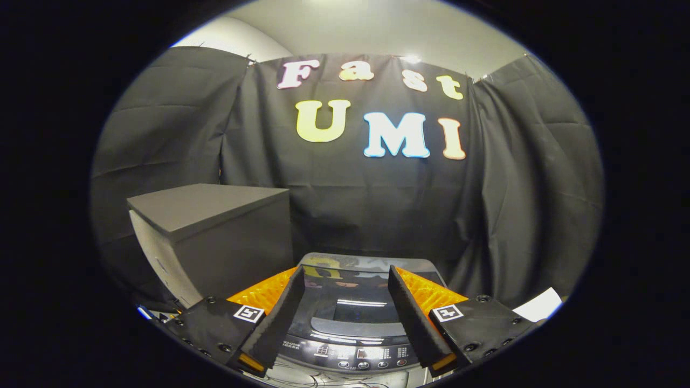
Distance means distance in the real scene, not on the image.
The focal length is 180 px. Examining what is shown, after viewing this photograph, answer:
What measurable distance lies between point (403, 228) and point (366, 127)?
68.9 centimetres

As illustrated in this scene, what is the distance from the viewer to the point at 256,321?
0.057m

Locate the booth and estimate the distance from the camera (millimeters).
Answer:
(377, 205), 948 millimeters

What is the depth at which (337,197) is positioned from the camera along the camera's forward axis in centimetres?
95.8

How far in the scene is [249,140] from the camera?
0.884 metres

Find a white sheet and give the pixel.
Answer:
(538, 306)

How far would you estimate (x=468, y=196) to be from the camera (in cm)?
93.0

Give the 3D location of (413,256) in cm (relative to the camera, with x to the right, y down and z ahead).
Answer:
(38.7, 38.6, 98.5)

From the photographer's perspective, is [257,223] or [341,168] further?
[341,168]

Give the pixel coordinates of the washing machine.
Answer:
(350, 345)

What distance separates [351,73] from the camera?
2.873 ft

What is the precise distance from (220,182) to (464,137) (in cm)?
156.7

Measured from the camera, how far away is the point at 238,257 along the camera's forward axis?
0.235m

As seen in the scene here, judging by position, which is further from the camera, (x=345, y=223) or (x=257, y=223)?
(x=345, y=223)

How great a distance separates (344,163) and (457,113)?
2.813 ft

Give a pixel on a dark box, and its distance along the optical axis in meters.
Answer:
(215,237), 0.190 meters

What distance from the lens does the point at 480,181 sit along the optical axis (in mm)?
837

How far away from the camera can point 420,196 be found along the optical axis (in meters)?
0.939

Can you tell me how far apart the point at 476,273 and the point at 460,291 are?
0.175 metres

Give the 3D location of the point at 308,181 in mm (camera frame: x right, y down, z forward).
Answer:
(-233, -127, 960)
